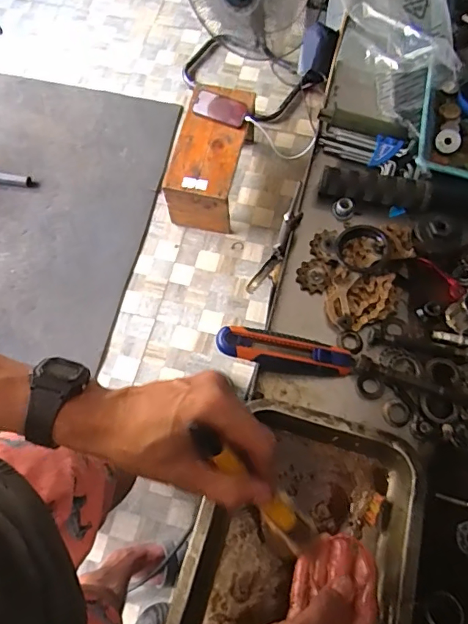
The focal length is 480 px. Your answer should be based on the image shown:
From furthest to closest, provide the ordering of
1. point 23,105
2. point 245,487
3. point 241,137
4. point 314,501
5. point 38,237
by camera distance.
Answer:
point 23,105, point 38,237, point 241,137, point 314,501, point 245,487

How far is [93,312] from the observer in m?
1.541

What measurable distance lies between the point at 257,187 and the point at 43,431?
148.5cm

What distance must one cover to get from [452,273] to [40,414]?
0.452 meters

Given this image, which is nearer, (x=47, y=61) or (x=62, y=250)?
(x=62, y=250)

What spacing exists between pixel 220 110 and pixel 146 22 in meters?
0.857

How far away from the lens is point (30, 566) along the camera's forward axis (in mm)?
414

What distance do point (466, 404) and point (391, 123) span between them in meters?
0.354

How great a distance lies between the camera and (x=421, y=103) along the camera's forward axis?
0.622 metres

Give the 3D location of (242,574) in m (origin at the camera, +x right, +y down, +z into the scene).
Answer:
(0.008, 0.240, 0.444)

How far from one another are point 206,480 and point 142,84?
1905 mm

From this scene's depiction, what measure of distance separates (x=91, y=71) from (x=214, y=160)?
83.8 cm

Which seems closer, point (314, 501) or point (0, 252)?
point (314, 501)

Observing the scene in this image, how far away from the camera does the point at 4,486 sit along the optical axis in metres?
0.492

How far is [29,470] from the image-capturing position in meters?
0.550

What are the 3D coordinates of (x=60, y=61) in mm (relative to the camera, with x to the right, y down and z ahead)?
(-701, -1014, 1961)

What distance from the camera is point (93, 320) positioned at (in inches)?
60.49

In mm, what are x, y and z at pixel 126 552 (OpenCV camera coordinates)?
(-260, 580, 1170)

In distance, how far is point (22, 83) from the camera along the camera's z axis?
6.259 feet

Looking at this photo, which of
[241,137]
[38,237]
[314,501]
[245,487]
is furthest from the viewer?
[38,237]

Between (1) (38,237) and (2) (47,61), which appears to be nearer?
(1) (38,237)

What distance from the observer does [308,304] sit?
559 mm

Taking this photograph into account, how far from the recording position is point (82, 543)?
57.9 cm
